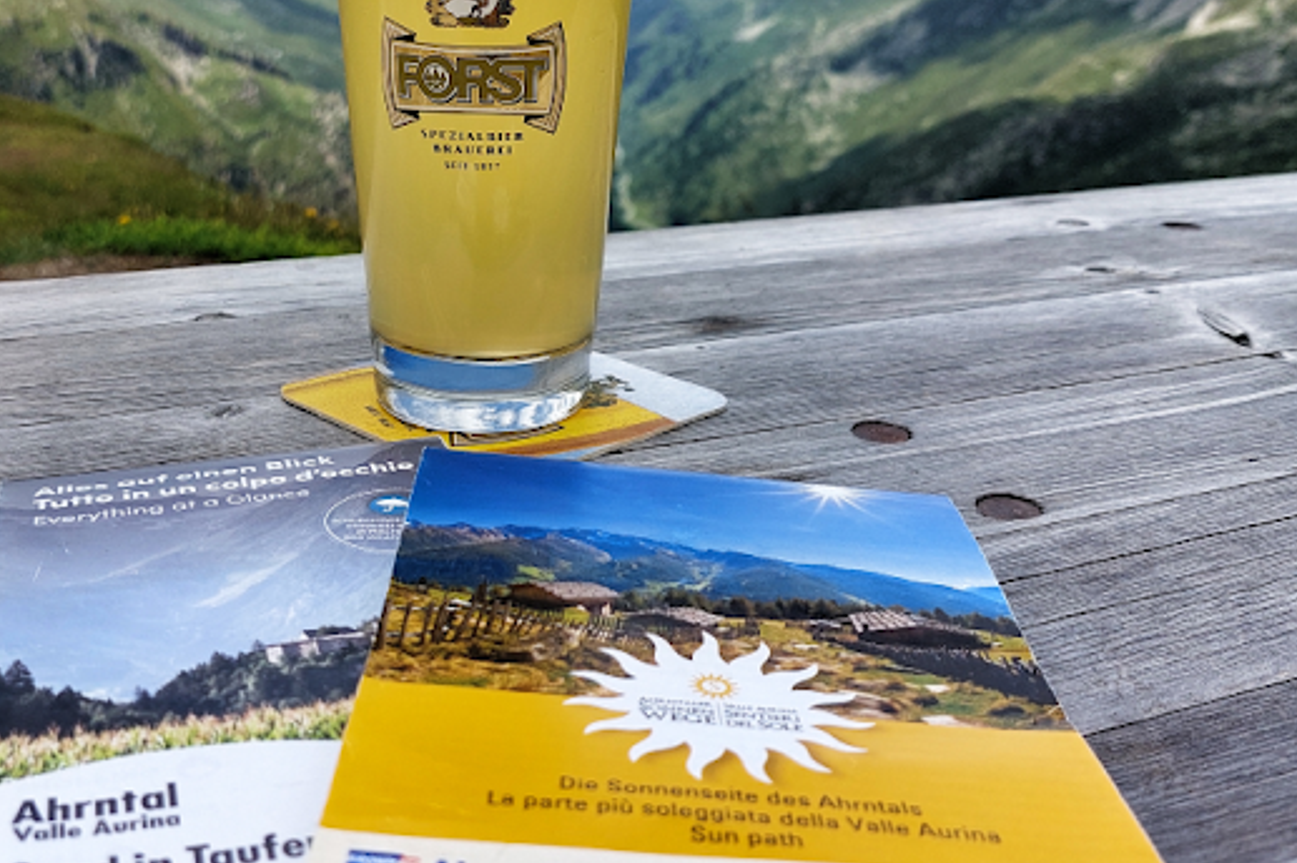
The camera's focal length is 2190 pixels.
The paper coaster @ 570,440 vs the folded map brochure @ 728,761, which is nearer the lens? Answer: folded map brochure
